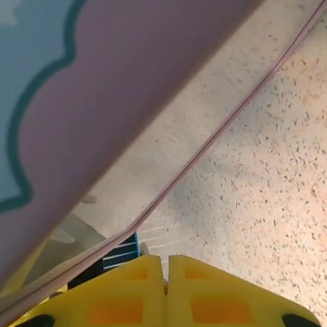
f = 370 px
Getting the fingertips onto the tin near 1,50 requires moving 0.02 m left, 0.06 m up and 0.02 m back.
